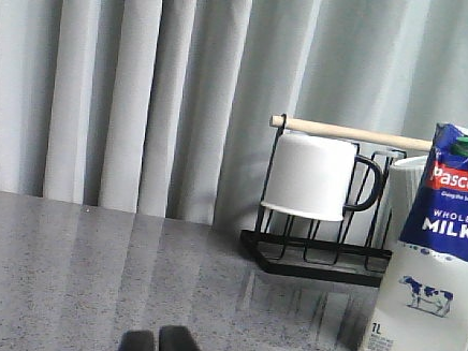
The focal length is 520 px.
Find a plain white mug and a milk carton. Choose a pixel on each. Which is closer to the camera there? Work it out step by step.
Plain white mug: pixel (311, 166), depth ~ 58.7 cm
Milk carton: pixel (436, 281), depth ~ 41.6 cm
Depths: 41.6 < 58.7
Closer: milk carton
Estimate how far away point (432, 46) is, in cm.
76.2
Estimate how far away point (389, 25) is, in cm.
72.5
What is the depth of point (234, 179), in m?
0.813
